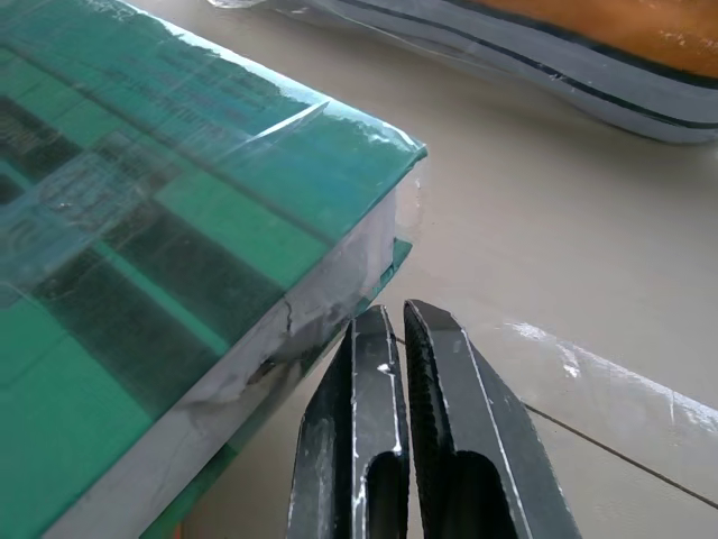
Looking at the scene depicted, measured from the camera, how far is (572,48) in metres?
0.17

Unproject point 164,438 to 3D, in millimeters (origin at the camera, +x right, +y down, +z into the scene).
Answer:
(-29, 26, 67)

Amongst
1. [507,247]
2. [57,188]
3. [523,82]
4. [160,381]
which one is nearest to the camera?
[160,381]

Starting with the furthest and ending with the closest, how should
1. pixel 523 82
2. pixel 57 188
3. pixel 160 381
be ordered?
pixel 523 82 → pixel 57 188 → pixel 160 381

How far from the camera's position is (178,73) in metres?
0.10

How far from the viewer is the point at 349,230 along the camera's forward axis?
0.08m

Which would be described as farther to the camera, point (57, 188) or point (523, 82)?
point (523, 82)

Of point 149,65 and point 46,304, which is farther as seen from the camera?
point 149,65

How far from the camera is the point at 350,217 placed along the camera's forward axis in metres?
0.08

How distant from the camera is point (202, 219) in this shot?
0.08m

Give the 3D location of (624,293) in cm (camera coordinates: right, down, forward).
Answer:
(8.1, 0.7, 13.2)

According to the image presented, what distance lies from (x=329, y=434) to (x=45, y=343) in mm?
47

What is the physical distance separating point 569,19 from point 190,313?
0.18 meters

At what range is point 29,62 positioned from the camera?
0.354 ft

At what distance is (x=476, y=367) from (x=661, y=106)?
159mm

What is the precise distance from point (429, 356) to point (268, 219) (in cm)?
3.6

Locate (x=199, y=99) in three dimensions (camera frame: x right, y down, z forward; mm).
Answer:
(-34, -37, 96)

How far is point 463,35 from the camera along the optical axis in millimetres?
191

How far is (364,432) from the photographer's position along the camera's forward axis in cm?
6.0

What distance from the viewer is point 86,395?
65 mm

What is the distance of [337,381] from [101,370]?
0.120 feet

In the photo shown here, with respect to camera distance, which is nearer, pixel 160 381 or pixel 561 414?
pixel 160 381
